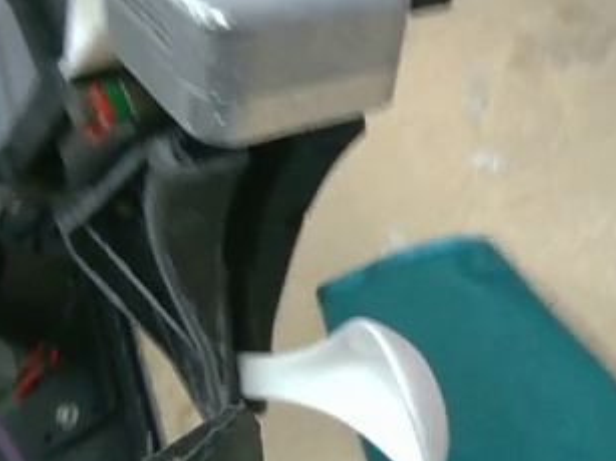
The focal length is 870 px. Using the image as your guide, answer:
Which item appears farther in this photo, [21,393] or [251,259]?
[21,393]

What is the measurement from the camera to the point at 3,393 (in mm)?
614

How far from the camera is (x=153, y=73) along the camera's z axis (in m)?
0.162

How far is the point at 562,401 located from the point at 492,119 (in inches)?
6.88

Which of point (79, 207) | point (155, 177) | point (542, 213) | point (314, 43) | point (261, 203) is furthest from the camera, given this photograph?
point (542, 213)

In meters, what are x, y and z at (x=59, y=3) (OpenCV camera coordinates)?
(-0.057, -0.053, 0.225)

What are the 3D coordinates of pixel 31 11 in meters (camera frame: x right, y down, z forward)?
(-0.064, -0.051, 0.230)

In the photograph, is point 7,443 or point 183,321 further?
point 7,443

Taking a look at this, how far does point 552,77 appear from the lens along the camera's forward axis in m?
0.480

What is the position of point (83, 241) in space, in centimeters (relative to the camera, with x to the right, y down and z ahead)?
(-6.4, 0.4, 27.0)

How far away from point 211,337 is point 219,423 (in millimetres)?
123

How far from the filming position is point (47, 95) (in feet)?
0.736

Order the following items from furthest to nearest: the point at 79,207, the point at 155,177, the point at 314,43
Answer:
the point at 79,207
the point at 155,177
the point at 314,43

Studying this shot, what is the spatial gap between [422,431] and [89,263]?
0.132 metres

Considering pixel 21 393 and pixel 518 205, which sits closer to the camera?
pixel 518 205

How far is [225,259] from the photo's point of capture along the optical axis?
0.241 m

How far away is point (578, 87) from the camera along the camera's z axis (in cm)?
46.8

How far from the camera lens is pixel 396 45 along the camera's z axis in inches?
6.14

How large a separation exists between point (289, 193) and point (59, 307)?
388 mm

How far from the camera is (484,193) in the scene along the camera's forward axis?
1.562ft

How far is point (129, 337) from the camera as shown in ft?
1.913

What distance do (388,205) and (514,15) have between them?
0.133 m

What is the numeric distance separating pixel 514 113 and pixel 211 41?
1.211ft
